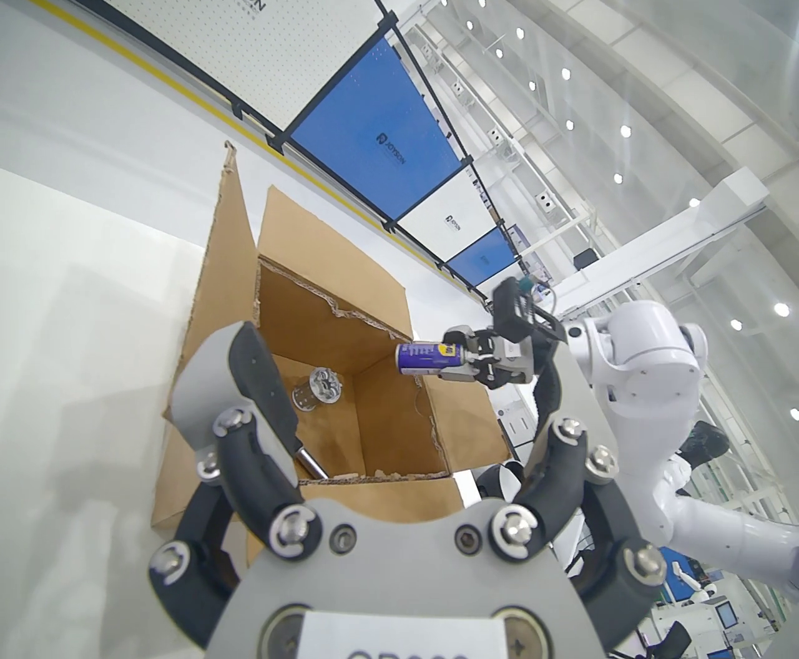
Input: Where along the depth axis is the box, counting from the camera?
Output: 19 inches
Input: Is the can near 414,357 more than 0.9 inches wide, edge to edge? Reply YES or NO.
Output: YES
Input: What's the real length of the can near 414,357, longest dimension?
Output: 4 inches
